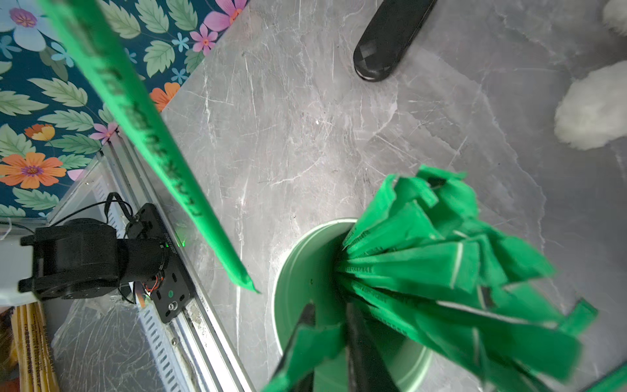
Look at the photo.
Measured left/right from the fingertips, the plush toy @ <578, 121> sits 239 mm right.
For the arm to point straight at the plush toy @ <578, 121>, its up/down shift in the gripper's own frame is 50 mm up.
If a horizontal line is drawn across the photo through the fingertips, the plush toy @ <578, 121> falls above it.
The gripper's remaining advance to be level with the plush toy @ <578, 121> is 152 mm.
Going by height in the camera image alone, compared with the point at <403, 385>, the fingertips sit higher.
